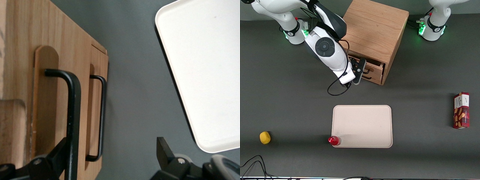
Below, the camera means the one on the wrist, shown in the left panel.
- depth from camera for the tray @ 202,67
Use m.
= 0.358
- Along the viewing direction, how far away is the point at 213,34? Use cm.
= 35.0
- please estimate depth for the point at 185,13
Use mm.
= 359
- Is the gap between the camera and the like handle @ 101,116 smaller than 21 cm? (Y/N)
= N
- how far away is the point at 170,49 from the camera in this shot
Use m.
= 0.370
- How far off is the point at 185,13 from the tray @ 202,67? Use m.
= 0.142
